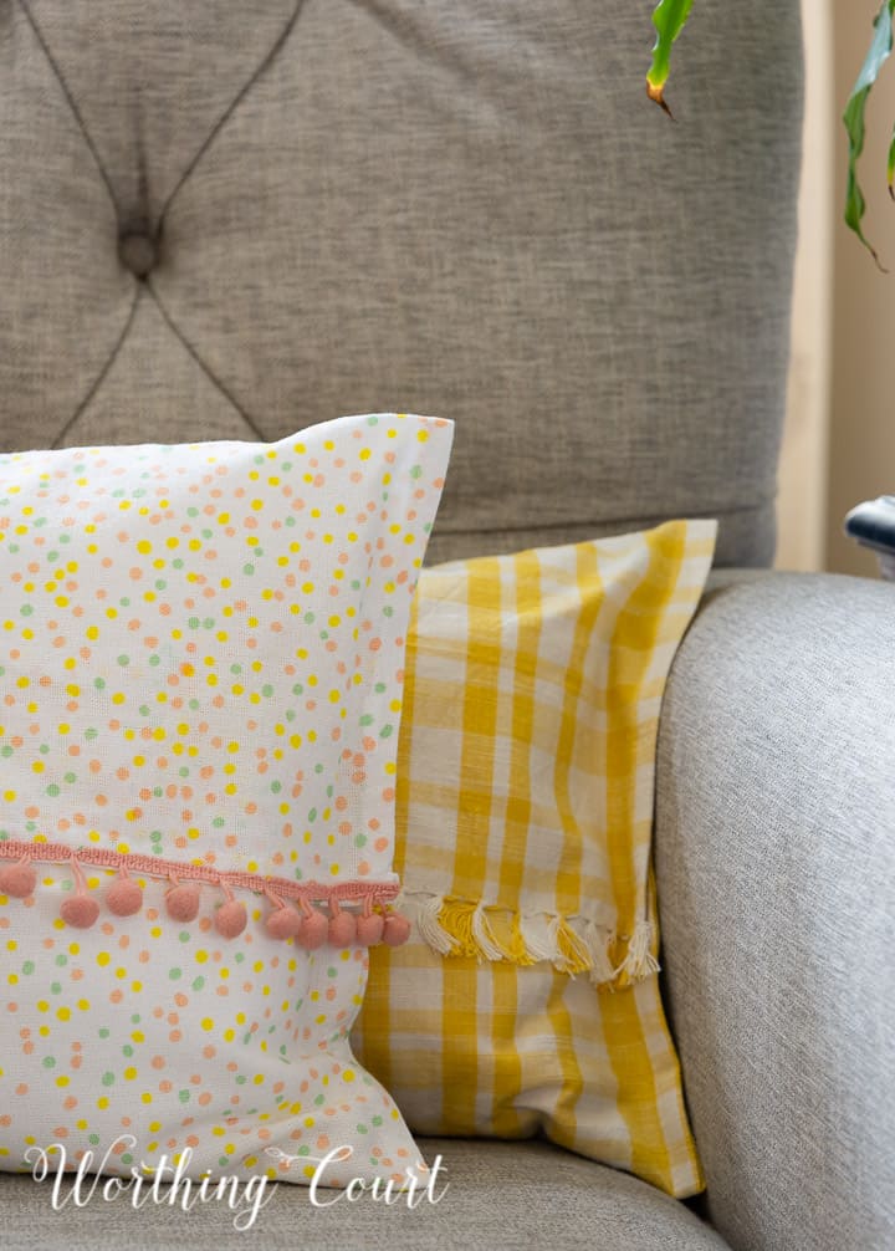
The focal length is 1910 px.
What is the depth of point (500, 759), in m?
1.24
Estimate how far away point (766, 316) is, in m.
1.44
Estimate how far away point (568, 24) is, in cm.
140.2
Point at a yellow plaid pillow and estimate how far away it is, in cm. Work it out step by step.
Position in the image: (538, 852)
Edges: (523, 1132), (559, 547)
Apparent span = √((559 - 523)² + (1132 - 547)²) = 586 px
True span ≈ 38.0 cm
Distance from the camera = focal length · true span / apparent span = 1910 · 38.0 / 586 = 123.9 cm
